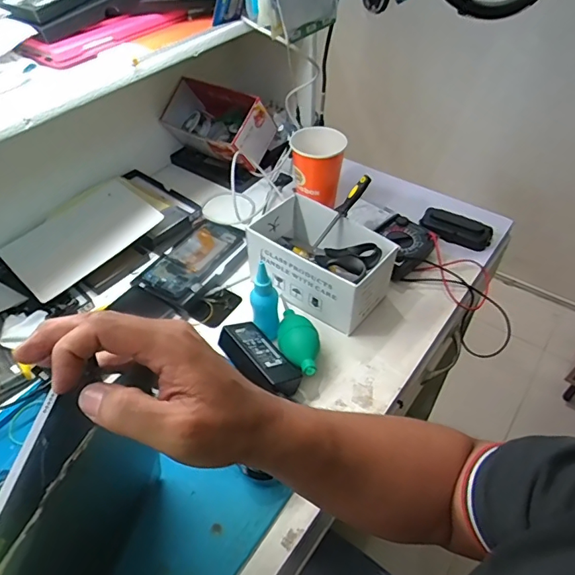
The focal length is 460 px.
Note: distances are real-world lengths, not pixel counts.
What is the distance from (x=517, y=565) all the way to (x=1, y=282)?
2.313ft

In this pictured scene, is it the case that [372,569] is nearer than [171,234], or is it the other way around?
[372,569]

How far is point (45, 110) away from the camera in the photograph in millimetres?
488

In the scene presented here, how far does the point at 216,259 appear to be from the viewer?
2.264ft

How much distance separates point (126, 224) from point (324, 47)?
0.446 metres

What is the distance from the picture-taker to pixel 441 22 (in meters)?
0.652

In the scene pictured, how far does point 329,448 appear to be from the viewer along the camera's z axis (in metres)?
0.330

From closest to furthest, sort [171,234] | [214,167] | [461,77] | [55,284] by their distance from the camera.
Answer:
1. [55,284]
2. [171,234]
3. [214,167]
4. [461,77]

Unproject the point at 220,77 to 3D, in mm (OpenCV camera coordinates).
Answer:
(-141, -438, 963)

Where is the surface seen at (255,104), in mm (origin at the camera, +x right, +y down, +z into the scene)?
(-53, -304, 771)

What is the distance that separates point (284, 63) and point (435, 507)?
741 millimetres

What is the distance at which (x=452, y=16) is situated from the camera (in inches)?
24.25

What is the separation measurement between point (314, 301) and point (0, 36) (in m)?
0.472

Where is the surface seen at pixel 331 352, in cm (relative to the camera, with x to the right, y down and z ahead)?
(5.7, 8.3, 59.2)

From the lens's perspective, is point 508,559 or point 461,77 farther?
point 461,77

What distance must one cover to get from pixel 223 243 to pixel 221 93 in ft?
0.974

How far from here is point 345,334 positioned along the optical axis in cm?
60.9

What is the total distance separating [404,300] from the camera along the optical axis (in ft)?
2.141

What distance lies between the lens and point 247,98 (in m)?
0.791

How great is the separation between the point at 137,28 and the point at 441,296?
1.796 ft

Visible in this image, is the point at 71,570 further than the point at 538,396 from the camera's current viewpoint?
No

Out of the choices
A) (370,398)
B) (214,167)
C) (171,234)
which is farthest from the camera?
(214,167)

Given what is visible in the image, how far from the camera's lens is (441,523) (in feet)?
1.284
